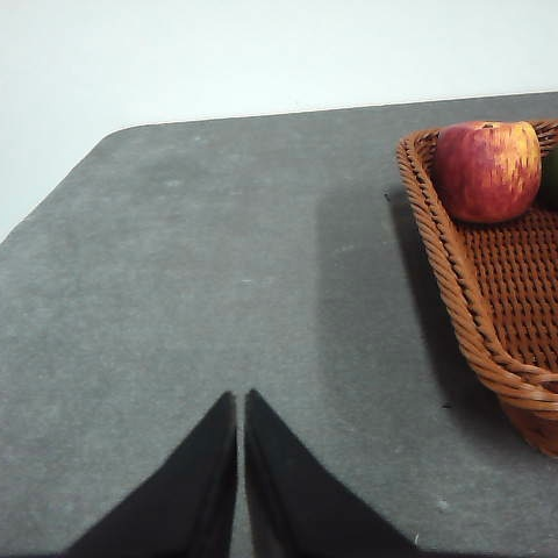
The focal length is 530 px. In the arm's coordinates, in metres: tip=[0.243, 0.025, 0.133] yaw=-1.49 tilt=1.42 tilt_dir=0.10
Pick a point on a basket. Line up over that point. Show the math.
Basket: at (517, 281)
Spot straight below the gripper: below the image
Gap right in the image ≈ 0.157 m
Gap up in the image ≈ 0.187 m
Image right, in the arm's axes = (cos(yaw), sin(yaw)) = (cos(-1.49), sin(-1.49)) = (0.081, -0.997)
Image up, in the arm's axes = (-sin(yaw), cos(yaw)) = (0.997, 0.081)
Move = gap right × image right + gap up × image up = 0.157 × (0.081, -0.997) + 0.187 × (0.997, 0.081) = (0.199, -0.141) m
Target = tip + move = (0.243, 0.025) + (0.199, -0.141) = (0.442, -0.116) m
Length of the move = √(0.199² + (-0.141)²) = 0.244 m
Lined up before the move (within 0.02 m)? 0.244 ≥ 0.02, so no
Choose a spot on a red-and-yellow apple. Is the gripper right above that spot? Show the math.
Red-and-yellow apple: at (486, 162)
Spot straight below the gripper: below the image
Gap right in the image ≈ 0.155 m
Gap up in the image ≈ 0.246 m
Image right, in the arm's axes = (cos(yaw), sin(yaw)) = (cos(-1.49), sin(-1.49)) = (0.081, -0.997)
Image up, in the arm's axes = (-sin(yaw), cos(yaw)) = (0.997, 0.081)
Move = gap right × image right + gap up × image up = 0.155 × (0.081, -0.997) + 0.246 × (0.997, 0.081) = (0.258, -0.135) m
Target = tip + move = (0.243, 0.025) + (0.258, -0.135) = (0.501, -0.110) m
Length of the move = √(0.258² + (-0.135)²) = 0.291 m
Lined up (within 0.02 m)? 0.291 ≥ 0.02, so no
